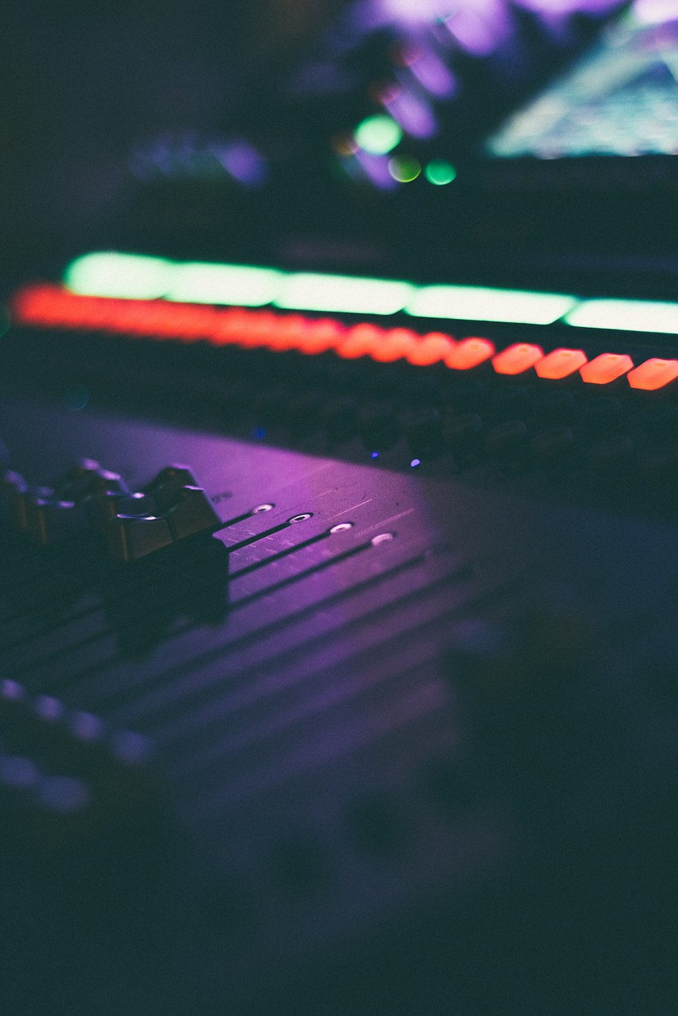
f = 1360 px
Q1. Where along the depth axis is pixel (339, 828), counting from the camera? Reply in plain English.
A1. Roughly 0.449 m from the viewpoint.

Q2. Estimate the distance between the camera and the white led segment at (489, 304). Reply in plain English.
A2. Looks like 0.709 m.

Q3. How far is it from the white led segment at (489, 304) over to pixel (323, 358)? Reply in plain English.
A3. Close to 0.096 m.

Q4. Nearer to camera: pixel (465, 49), or pixel (323, 358)? Reply in plain English.
A4. Pixel (323, 358) is nearer the lens.

